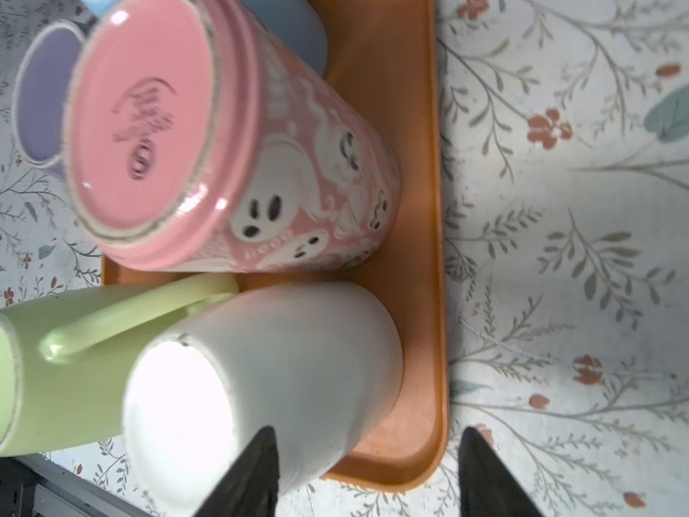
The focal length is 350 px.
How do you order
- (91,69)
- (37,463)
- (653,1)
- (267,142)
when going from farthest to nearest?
(37,463) → (653,1) → (91,69) → (267,142)

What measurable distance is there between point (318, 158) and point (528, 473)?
0.160 meters

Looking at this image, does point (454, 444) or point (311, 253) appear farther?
point (454, 444)

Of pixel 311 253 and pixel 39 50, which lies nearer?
pixel 311 253

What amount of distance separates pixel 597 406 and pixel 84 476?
38.1 centimetres

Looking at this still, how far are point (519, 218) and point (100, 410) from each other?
218mm

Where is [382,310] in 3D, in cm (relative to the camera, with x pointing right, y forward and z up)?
(2.0, 18.5, -2.5)

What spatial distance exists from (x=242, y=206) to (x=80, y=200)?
0.057 metres

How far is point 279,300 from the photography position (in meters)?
0.144

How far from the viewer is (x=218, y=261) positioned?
0.378 feet

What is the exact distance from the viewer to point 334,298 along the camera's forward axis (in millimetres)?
164

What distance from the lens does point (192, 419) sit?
0.110 metres

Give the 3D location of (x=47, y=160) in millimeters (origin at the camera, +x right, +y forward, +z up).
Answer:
(-152, 190, 48)

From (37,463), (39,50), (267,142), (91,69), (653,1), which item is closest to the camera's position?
(267,142)

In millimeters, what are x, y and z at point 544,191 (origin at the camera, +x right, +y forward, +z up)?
(95, 158, 30)

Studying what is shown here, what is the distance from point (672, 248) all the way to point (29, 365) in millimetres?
273

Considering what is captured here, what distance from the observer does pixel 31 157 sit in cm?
19.7

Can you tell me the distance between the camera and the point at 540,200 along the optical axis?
0.159 meters

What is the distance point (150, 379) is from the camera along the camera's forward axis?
0.118 meters

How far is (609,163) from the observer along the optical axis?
14.6 cm

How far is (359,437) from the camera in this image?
0.155 meters

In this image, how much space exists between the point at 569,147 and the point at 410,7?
113 mm

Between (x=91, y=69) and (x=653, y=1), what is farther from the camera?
(x=653, y=1)
